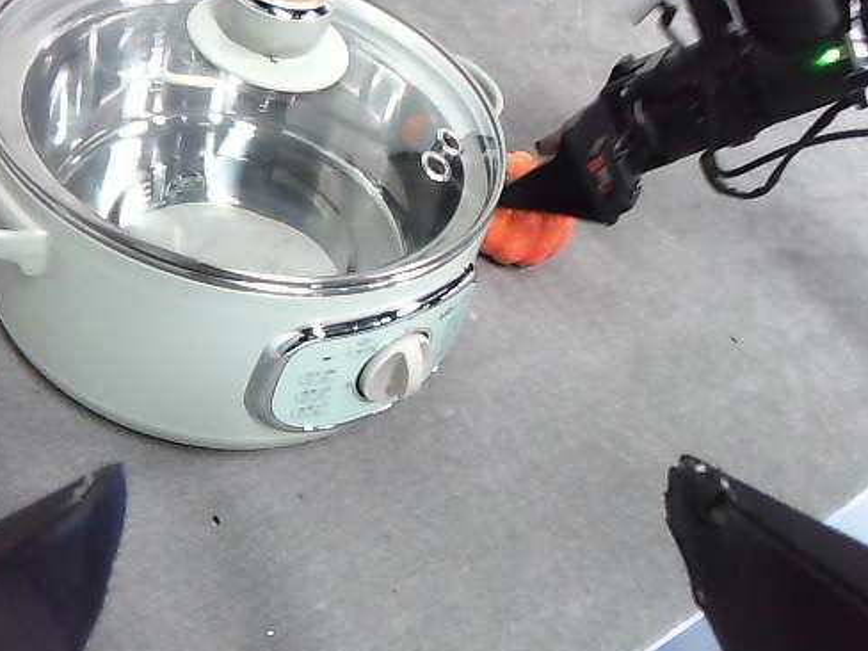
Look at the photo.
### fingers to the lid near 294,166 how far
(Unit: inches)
approx 15.2 inches

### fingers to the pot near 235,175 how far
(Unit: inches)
approx 15.6 inches

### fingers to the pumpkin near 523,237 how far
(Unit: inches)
approx 16.6 inches

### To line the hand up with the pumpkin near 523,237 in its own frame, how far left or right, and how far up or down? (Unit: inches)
right 3.2 inches and down 2.5 inches

